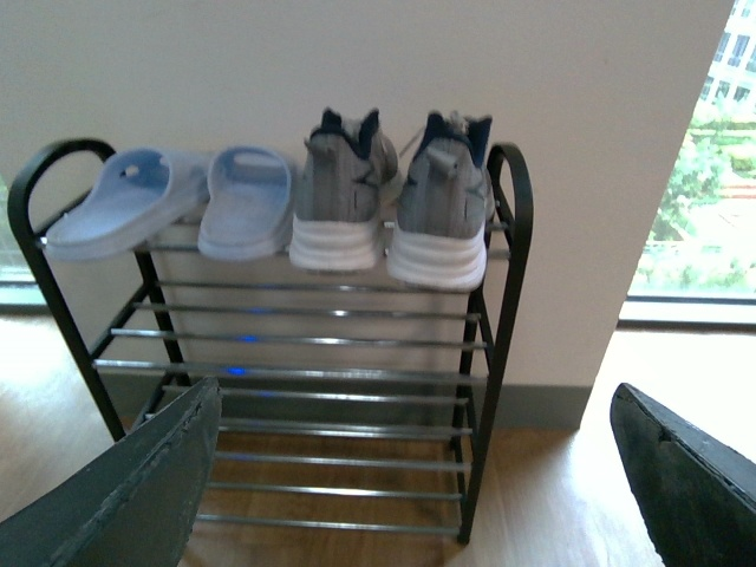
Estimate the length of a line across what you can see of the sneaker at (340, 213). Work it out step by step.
Physical size ≈ 13.3 cm
Opposite edges: (331, 269), (358, 120)
Size in pixels = sqrt((358 - 331)^2 + (269 - 120)^2) = 151 px
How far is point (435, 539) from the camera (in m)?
0.684
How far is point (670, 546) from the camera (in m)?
0.081
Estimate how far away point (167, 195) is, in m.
0.447
